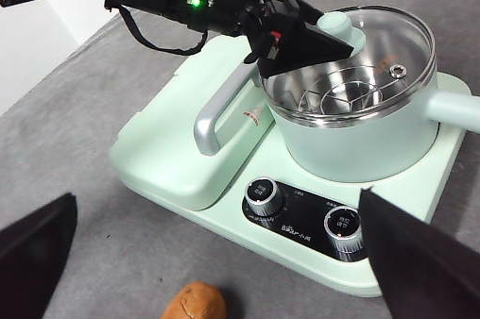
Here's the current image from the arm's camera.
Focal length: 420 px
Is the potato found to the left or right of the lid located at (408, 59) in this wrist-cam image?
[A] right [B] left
[B]
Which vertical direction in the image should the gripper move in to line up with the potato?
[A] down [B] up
[A]
